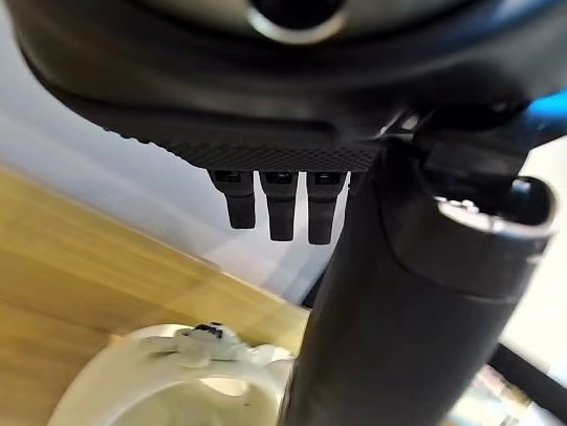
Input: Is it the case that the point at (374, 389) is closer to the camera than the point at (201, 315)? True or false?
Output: True.
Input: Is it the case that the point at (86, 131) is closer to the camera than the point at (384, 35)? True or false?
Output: False.
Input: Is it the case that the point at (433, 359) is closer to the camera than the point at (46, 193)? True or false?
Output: True.
